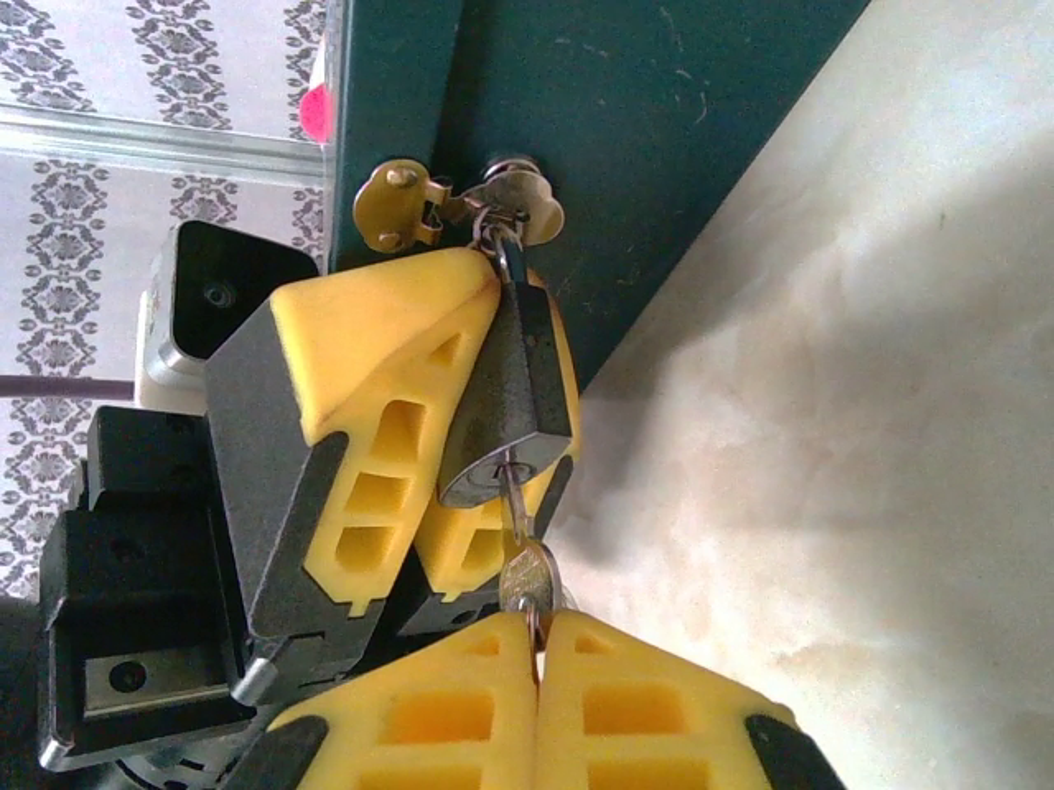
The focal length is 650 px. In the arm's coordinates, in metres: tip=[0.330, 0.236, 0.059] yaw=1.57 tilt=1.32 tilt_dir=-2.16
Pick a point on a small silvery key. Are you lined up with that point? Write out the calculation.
Small silvery key: pixel (527, 573)
Spot straight below the gripper: (805, 622)
Error right in the picture ≈ 0.001 m
Error up in the picture ≈ 0.010 m
Picture right, in the arm's axes = (cos(yaw), sin(yaw)) = (cos(1.57), sin(1.57)) = (0.001, 1.000)
Picture up, in the arm's axes = (-sin(yaw), cos(yaw)) = (-1.000, 0.001)
Move = error right × picture right + error up × picture up = 0.001 × (0.001, 1.000) + 0.010 × (-1.000, 0.001) = (-0.010, 0.001) m
Goal = tip + move = (0.330, 0.236) + (-0.010, 0.001) = (0.320, 0.237) m
Distance to move = √((-0.010)² + 0.001²) = 0.010 m
Lined up (within 0.02 m)? 0.010 < 0.02, so yes
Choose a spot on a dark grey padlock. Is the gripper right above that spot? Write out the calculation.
Dark grey padlock: pixel (524, 387)
Spot straight below the gripper: (805, 622)
Error right in the picture ≈ -0.002 m
Error up in the picture ≈ 0.038 m
Picture right, in the arm's axes = (cos(yaw), sin(yaw)) = (cos(1.57), sin(1.57)) = (0.001, 1.000)
Picture up, in the arm's axes = (-sin(yaw), cos(yaw)) = (-1.000, 0.001)
Move = error right × picture right + error up × picture up = -0.002 × (0.001, 1.000) + 0.038 × (-1.000, 0.001) = (-0.038, -0.002) m
Goal = tip + move = (0.330, 0.236) + (-0.038, -0.002) = (0.292, 0.234) m
Distance to move = √((-0.038)² + (-0.002)²) = 0.038 m
Lined up (within 0.02 m)? 0.038 ≥ 0.02, so no
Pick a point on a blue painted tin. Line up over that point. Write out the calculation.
Blue painted tin: pixel (643, 116)
Spot straight below the gripper: (805, 622)
Error right in the picture ≈ 0.000 m
Error up in the picture ≈ 0.085 m
Picture right, in the arm's axes = (cos(yaw), sin(yaw)) = (cos(1.57), sin(1.57)) = (0.001, 1.000)
Picture up, in the arm's axes = (-sin(yaw), cos(yaw)) = (-1.000, 0.001)
Move = error right × picture right + error up × picture up = 0.000 × (0.001, 1.000) + 0.085 × (-1.000, 0.001) = (-0.085, 0.000) m
Goal = tip + move = (0.330, 0.236) + (-0.085, 0.000) = (0.245, 0.236) m
Distance to move = √((-0.085)² + 0.000²) = 0.085 m
Already lined up (within 0.02 m)? 0.085 ≥ 0.02, so no
